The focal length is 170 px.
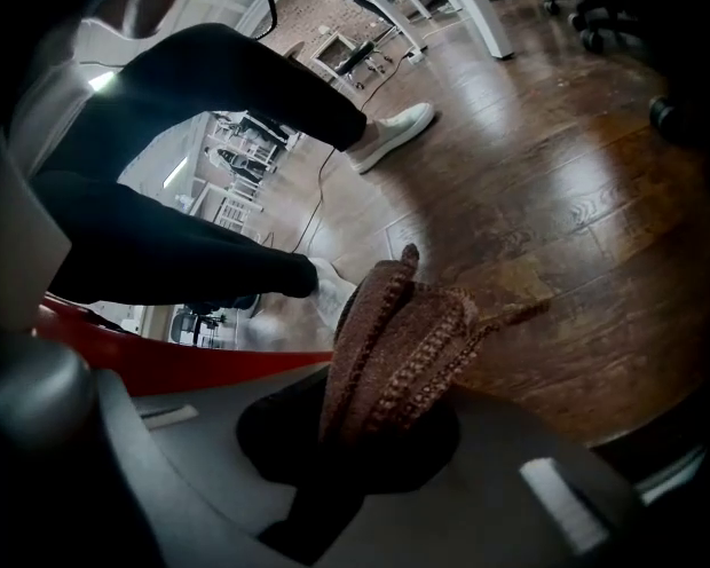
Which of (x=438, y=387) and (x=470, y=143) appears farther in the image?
(x=470, y=143)

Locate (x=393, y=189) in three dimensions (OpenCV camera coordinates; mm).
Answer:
(97, -240, 403)

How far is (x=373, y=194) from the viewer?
1.483ft

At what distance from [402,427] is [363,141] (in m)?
0.575

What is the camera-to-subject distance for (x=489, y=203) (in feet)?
0.793

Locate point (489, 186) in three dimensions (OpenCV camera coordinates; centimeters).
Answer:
(24.5, -17.8, 24.3)

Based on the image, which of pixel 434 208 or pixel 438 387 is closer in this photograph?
pixel 438 387

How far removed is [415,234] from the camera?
0.341 metres

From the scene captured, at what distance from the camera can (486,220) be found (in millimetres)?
244

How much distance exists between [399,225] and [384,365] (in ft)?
1.187

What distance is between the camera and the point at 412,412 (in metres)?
0.054

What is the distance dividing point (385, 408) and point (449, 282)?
272 millimetres

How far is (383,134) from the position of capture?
0.380m

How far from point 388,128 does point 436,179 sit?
21.0 centimetres

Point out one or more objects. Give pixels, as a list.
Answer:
- brown knitted cloth (396, 337)

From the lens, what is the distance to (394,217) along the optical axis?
0.387 meters

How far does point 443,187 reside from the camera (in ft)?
1.012

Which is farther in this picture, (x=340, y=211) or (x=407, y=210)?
(x=340, y=211)
